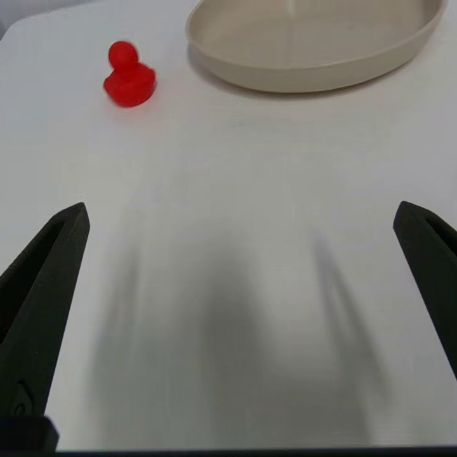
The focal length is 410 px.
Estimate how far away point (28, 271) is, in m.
0.092
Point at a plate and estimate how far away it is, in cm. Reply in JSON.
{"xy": [311, 70], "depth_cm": 29.0}
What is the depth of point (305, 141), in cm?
28.1
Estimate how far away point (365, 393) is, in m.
0.168
